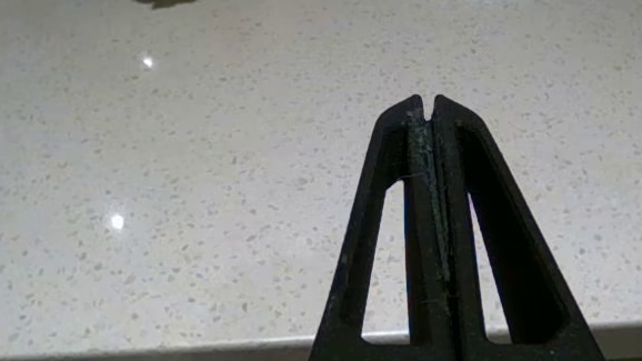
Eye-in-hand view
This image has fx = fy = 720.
[request] Is the surface at (612, 256) more in the foreground than the surface at (54, 61)?
[reply] yes
[request] Say the depth of the surface at (23, 210). (in cm) Reply in plain English.
[reply] Around 41.0 cm.
[request] For this image, determine the depth of the surface at (20, 164). (in cm) Reply in plain English.
[reply] Roughly 43.2 cm.
[request] what depth is the surface at (82, 148) at
(in cm) Reply in plain English.
[reply] Roughly 43.9 cm from the viewpoint.
[request] Determine the distance from the surface at (23, 210) to the surface at (612, 256). (in cm) Reply in plain English.
[reply] Just about 32.4 cm.
[request] Kindly provide the distance between the surface at (20, 164) and the surface at (150, 189). (in cm) Reply in plain English.
[reply] Around 8.1 cm, point to point.
